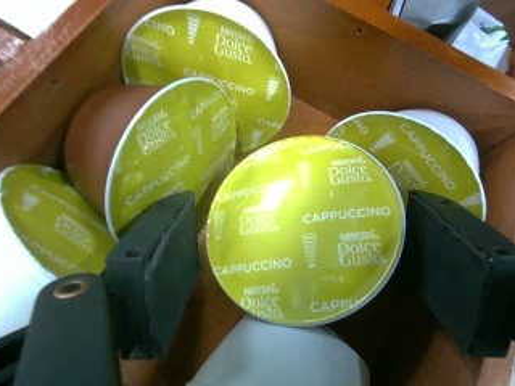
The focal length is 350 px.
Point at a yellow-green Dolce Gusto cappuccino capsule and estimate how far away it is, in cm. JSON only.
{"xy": [306, 234], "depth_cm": 7.8}
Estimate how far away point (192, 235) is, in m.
0.085
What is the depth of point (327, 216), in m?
0.078
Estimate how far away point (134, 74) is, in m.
0.107
